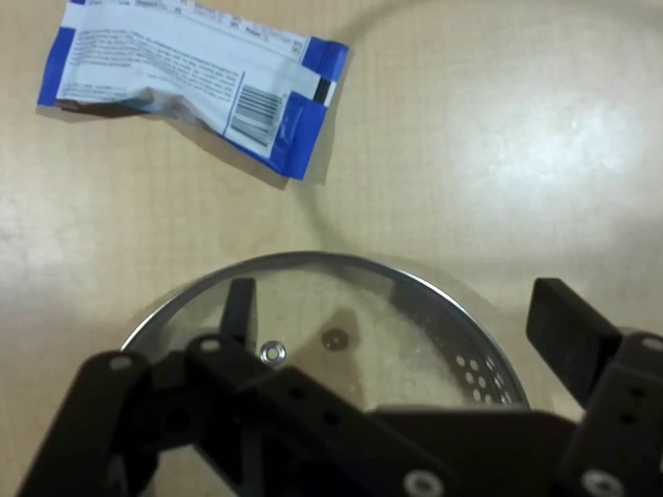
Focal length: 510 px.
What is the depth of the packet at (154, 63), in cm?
25.0
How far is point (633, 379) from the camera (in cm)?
9.8
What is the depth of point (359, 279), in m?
0.256
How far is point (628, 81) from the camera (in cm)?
25.7
